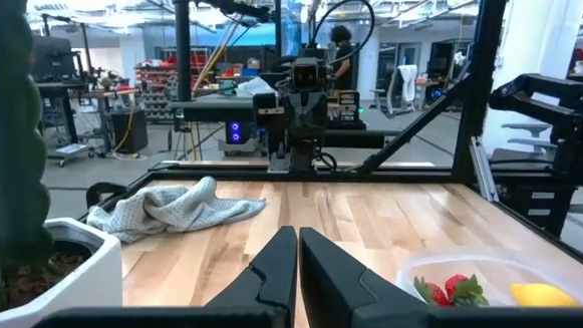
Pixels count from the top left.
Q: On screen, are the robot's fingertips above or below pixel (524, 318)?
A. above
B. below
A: A.
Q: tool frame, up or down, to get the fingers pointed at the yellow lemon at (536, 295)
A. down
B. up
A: A.
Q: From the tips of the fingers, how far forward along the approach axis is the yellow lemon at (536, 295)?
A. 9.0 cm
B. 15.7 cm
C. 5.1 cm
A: B.
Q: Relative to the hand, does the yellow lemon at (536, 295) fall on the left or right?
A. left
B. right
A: B.
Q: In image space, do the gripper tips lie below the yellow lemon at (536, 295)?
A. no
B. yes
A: A.
